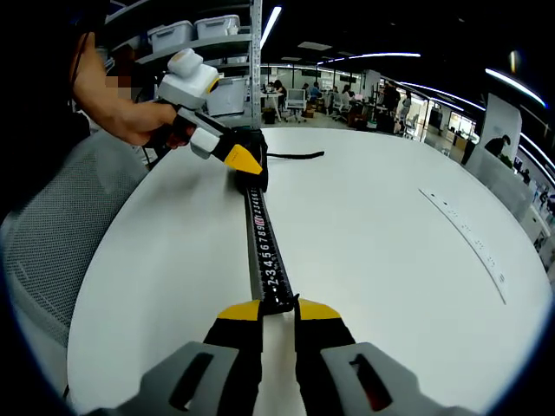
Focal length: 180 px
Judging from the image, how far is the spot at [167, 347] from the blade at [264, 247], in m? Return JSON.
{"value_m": 0.129}
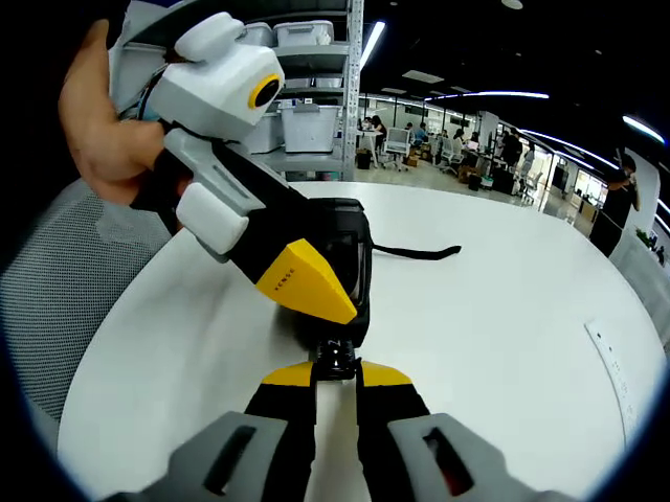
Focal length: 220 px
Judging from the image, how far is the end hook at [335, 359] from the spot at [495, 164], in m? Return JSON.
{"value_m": 5.198}
